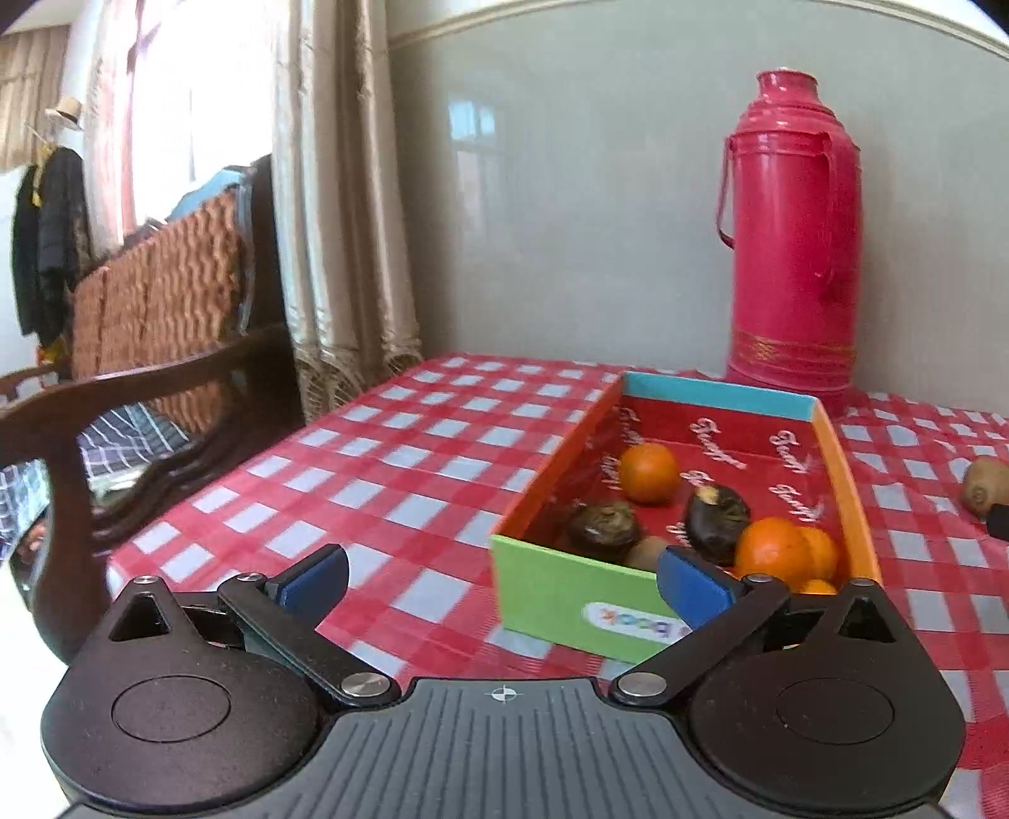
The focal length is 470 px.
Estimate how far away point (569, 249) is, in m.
0.60
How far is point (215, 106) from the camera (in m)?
0.90
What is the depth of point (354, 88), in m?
0.54
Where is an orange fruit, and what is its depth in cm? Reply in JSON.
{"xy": [649, 473], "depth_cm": 28.7}
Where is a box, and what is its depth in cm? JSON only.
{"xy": [769, 445], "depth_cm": 33.9}
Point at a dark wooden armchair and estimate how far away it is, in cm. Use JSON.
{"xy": [222, 373], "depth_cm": 62.9}
